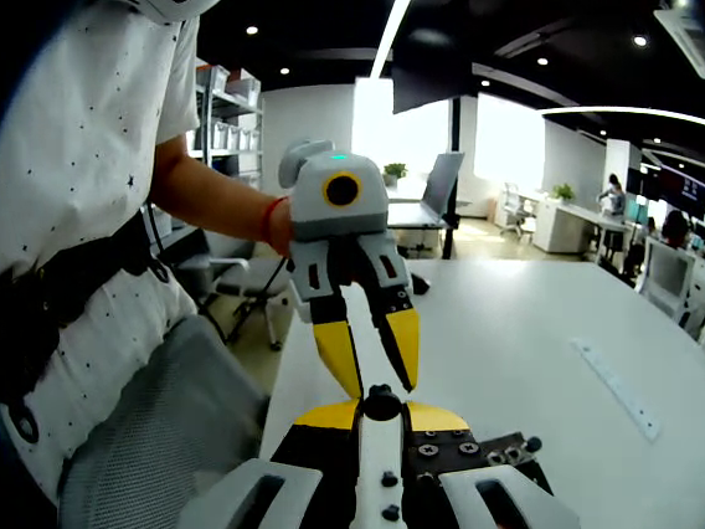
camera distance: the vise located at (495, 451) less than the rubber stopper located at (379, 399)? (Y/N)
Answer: N
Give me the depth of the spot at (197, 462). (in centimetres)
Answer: That's 19.4 centimetres.
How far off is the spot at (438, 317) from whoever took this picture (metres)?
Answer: 0.518 metres.
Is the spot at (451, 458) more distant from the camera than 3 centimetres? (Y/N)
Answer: Y
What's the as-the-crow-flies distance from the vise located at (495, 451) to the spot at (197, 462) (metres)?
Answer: They're about 0.328 metres apart.
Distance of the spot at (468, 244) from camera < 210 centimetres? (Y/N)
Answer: N
